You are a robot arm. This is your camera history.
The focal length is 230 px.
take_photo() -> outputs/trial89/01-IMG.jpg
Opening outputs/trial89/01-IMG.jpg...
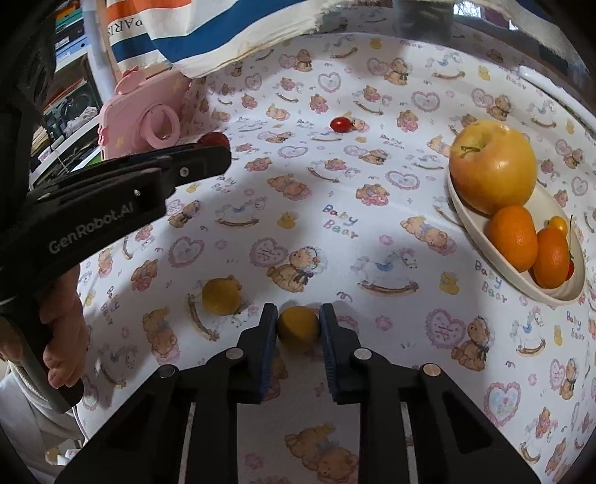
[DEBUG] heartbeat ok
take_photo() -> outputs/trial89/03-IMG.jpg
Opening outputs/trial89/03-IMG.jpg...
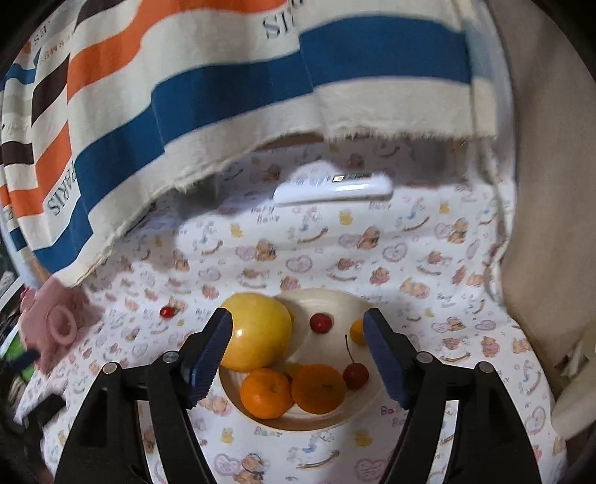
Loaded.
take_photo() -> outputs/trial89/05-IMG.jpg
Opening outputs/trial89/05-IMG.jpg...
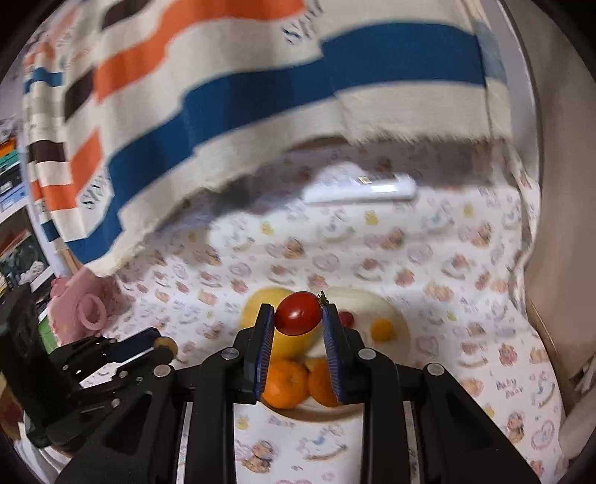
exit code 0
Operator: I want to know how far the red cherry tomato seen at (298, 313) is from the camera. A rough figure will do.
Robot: 5 inches or so.
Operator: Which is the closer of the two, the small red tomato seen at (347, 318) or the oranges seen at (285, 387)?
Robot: The nearer one is the oranges.
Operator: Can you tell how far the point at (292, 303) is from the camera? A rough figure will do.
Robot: Its depth is about 5 inches.
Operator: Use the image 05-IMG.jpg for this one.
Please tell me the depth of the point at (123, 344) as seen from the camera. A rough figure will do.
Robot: It's 6 inches away.
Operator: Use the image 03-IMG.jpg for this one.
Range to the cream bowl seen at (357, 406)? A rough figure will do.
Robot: Roughly 7 inches from the viewpoint.
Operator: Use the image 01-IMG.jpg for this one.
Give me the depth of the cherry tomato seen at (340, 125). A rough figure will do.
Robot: Around 11 inches.
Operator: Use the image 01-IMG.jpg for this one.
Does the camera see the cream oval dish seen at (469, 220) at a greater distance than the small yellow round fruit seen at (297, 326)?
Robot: Yes
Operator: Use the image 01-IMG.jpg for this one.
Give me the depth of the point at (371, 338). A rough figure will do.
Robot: About 5 inches.
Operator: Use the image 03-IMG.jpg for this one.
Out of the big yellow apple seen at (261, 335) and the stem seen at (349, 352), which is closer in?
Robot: The big yellow apple is the nearer one.
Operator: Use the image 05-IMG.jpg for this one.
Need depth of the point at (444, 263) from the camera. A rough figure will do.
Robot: 11 inches.
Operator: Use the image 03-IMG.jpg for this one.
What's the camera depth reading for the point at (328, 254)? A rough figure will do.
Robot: 12 inches, roughly.
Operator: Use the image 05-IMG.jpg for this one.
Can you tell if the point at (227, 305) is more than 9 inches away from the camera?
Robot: Yes
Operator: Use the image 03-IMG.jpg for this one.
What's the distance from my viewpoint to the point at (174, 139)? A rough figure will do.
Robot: Looks like 7 inches.
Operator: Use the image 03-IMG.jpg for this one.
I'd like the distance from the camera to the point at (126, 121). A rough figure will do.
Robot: Roughly 7 inches.
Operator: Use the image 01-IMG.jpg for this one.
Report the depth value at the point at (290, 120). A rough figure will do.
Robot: Roughly 13 inches from the viewpoint.
